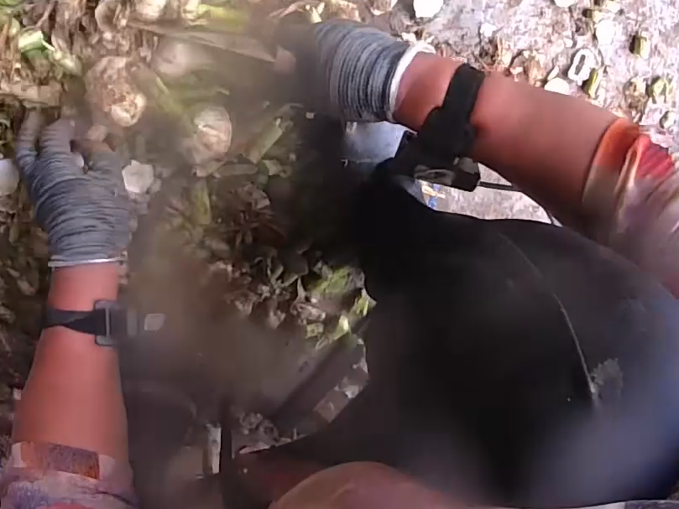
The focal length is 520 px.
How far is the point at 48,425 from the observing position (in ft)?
0.989

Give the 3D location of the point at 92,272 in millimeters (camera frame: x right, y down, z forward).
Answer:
(-183, 18, 356)

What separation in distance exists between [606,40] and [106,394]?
62.6cm

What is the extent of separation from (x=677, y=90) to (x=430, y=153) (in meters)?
0.454

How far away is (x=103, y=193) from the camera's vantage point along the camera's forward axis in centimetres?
36.5

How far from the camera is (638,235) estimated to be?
0.923 ft

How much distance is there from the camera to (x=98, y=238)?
0.359 meters

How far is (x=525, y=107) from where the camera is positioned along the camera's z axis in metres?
0.323

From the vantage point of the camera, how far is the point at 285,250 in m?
0.553

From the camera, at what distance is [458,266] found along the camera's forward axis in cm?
25.7

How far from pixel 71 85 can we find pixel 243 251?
0.249 meters

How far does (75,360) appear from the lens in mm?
328

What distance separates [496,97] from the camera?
32.8 centimetres

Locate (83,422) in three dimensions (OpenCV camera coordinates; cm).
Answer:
(-17.2, 12.5, 31.9)

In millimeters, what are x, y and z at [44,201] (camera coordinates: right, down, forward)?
(-234, -37, 362)
